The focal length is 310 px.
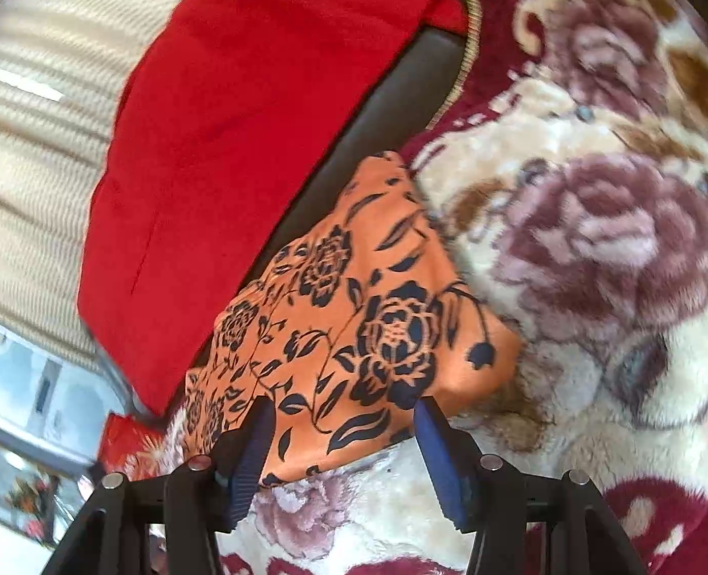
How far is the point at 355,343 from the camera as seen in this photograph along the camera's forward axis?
187 millimetres

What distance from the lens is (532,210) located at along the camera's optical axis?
0.163m

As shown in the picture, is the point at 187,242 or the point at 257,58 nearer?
the point at 257,58

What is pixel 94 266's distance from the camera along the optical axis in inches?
26.67

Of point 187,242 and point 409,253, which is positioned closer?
point 409,253

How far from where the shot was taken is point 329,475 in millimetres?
178

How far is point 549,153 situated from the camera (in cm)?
17.4

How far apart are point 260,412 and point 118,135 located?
2.477ft

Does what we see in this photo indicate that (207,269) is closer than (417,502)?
No

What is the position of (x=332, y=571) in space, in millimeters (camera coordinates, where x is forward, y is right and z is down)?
(137, -11, 179)

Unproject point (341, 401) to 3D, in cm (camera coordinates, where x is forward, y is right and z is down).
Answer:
(17.1, -0.7, 6.5)

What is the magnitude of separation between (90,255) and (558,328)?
3.386ft

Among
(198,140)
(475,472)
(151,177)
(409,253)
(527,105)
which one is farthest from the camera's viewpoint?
(151,177)

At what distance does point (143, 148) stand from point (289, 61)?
0.360 metres

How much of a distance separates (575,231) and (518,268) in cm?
4.0

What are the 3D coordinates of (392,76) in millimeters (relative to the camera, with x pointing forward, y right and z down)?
(332, 51, -272)

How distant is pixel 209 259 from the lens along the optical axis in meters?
0.522

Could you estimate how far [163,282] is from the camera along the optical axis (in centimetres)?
59.1

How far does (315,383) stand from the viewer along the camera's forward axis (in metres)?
0.203

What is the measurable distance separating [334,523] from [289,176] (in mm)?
408

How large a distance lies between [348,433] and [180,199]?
1.741ft

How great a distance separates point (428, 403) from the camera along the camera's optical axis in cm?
10.6

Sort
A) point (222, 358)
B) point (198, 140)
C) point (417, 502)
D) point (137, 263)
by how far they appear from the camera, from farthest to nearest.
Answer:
point (137, 263) > point (198, 140) > point (222, 358) > point (417, 502)
